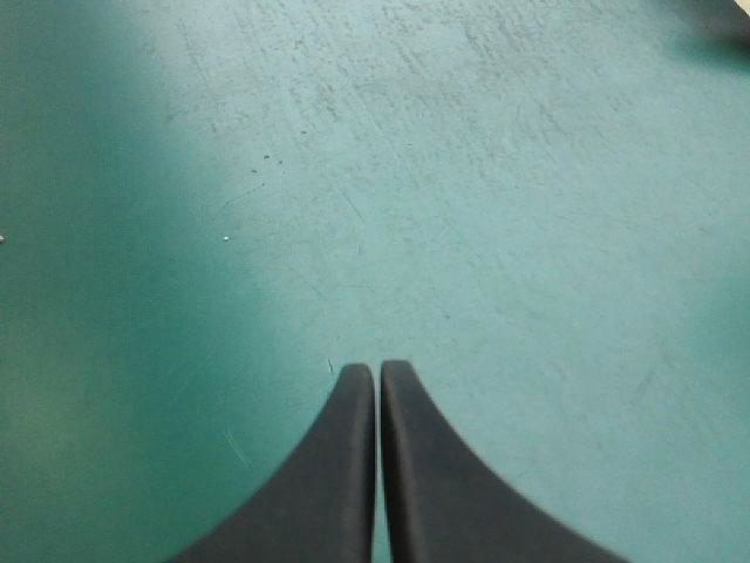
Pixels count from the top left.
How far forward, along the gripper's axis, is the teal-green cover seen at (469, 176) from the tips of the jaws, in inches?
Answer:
Still 9 inches.
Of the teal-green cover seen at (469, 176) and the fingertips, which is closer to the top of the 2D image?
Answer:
The teal-green cover seen at (469, 176) is closer to the top edge than the fingertips.
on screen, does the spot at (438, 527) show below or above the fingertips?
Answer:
The spot at (438, 527) appears below the fingertips in the picture.
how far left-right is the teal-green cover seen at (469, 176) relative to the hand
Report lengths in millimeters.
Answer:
Something like 60 millimeters to the right.
